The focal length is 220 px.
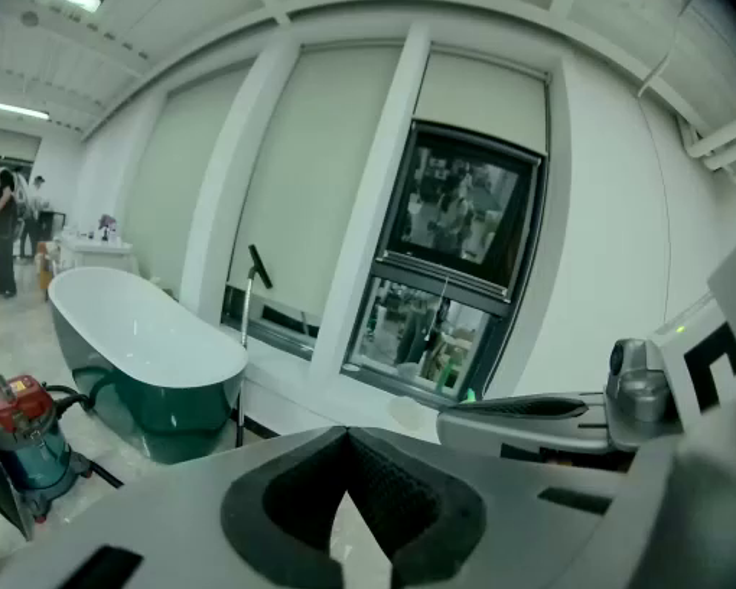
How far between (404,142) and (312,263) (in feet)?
2.595

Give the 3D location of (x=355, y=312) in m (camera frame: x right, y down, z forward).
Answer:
(-0.058, 0.087, 1.047)

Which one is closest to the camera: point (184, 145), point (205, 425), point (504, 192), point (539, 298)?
point (205, 425)

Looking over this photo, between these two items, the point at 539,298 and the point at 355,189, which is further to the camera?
the point at 355,189

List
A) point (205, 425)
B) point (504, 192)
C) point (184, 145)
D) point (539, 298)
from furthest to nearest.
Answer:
point (184, 145), point (504, 192), point (539, 298), point (205, 425)

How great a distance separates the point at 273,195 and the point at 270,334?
2.833ft

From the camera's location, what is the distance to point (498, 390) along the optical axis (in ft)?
3.015

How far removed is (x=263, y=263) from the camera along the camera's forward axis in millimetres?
1182

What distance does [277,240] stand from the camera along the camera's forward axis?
1161mm

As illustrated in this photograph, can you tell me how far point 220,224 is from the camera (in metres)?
1.087

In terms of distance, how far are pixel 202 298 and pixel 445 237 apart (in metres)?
1.402

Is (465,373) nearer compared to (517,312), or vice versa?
(517,312)

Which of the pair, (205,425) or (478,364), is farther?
(478,364)

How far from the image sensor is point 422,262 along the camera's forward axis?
1095mm

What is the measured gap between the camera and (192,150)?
4.074 feet

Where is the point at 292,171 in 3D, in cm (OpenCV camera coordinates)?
(-41.3, -71.8, 113.2)

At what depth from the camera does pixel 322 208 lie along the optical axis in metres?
1.106

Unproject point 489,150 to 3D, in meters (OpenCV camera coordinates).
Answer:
(0.663, -0.780, 1.024)

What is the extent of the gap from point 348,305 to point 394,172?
670 mm

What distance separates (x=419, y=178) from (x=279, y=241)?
0.830 metres

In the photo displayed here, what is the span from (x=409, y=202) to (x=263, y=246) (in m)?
0.843

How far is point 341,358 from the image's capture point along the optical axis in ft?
3.498

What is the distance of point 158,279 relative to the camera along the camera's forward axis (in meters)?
1.242
